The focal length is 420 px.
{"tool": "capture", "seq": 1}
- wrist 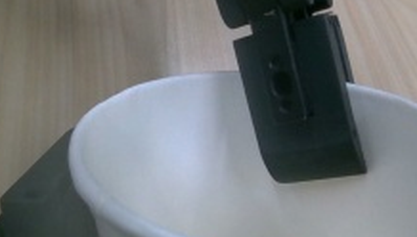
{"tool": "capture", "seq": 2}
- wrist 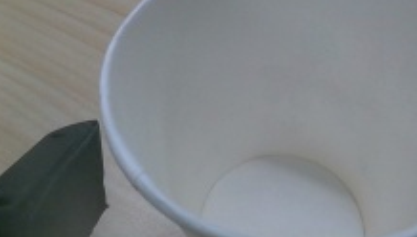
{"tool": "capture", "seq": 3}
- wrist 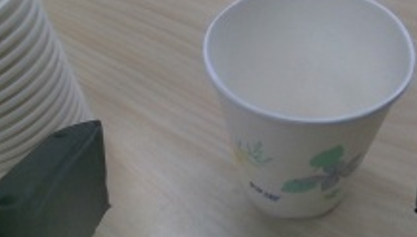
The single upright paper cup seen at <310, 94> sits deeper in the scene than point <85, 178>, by 11.1cm.
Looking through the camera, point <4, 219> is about 6.4cm away.
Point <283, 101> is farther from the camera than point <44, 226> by 13.1cm.
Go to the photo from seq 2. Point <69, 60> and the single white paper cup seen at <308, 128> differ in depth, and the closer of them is the single white paper cup seen at <308, 128>.
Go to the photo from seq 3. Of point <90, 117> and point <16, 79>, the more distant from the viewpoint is point <90, 117>.
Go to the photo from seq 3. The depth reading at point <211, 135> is 22.4cm.
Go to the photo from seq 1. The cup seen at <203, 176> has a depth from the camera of 9.5cm.
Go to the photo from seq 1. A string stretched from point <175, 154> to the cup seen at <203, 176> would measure 0.9cm.
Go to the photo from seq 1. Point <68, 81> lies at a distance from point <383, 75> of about 16.0cm.
